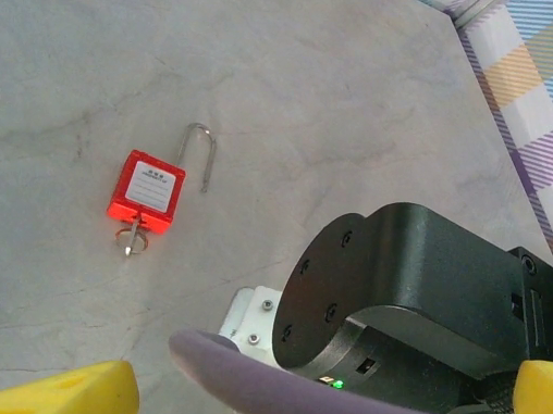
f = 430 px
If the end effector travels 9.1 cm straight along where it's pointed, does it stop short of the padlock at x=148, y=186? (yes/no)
Yes.
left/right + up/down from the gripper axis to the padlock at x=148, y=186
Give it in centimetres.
It's 11.5 cm to the left and 2.9 cm down.
